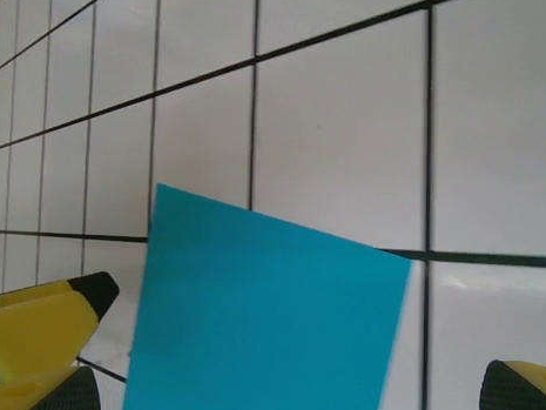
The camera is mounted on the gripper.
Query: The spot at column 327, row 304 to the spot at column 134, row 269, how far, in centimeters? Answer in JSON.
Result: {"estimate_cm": 16.8}
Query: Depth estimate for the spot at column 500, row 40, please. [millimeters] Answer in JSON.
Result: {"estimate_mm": 164}
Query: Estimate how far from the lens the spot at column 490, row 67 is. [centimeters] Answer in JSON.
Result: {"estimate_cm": 16.6}
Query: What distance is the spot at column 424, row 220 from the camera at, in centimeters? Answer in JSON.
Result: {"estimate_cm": 17.9}
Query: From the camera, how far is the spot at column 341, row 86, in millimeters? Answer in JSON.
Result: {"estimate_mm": 212}
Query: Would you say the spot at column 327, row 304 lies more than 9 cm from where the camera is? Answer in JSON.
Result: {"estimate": true}
